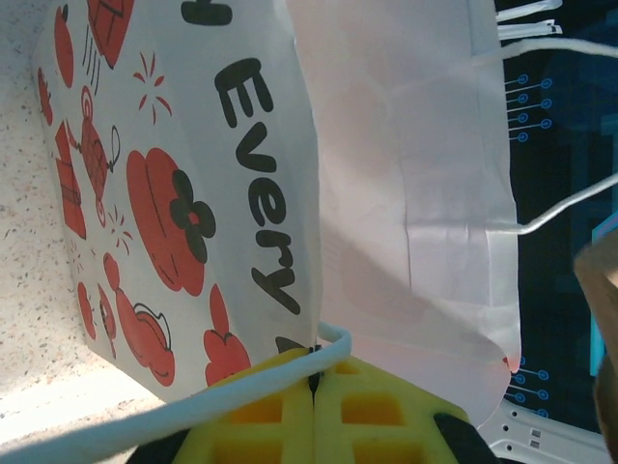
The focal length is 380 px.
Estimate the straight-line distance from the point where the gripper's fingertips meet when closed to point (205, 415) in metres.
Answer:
0.037

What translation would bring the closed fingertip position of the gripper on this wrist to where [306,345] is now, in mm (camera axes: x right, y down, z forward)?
(-2, -4, 6)

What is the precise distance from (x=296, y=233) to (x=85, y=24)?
0.149 m

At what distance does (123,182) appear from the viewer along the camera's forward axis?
6.43 inches

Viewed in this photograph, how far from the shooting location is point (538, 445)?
379 mm

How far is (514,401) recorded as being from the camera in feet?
2.376

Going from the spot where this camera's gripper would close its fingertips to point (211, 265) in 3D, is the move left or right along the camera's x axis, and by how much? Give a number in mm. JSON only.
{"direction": "left", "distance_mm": 33}

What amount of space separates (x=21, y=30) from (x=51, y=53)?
7.3 centimetres

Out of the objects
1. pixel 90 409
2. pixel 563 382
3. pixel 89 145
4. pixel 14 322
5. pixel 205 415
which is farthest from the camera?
pixel 563 382

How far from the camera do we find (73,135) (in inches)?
8.14

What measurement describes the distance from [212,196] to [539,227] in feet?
2.426

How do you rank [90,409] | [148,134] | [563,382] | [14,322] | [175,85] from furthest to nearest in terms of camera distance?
[563,382] > [90,409] > [14,322] > [148,134] > [175,85]

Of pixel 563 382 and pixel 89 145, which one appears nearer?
pixel 89 145

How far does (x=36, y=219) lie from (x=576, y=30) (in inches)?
33.05

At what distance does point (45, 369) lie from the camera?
0.267 metres

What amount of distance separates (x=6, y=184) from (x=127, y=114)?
0.169 meters

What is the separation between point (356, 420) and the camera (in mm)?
70

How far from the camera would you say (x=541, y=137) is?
0.690 m

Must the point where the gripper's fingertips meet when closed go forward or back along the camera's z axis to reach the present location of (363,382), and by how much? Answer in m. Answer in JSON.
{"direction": "back", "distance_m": 0.021}

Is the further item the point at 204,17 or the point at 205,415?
the point at 204,17

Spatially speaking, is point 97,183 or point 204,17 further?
point 97,183

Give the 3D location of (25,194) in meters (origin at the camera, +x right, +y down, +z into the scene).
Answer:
(-0.196, -0.025, 0.258)

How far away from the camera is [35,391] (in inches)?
10.34

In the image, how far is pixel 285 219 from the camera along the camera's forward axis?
0.096 m

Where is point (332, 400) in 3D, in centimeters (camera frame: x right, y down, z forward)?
(0.4, 3.0, 6.5)

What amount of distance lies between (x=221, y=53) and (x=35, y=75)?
0.773ft

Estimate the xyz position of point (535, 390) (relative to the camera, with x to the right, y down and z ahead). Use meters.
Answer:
(0.426, 0.298, 0.699)
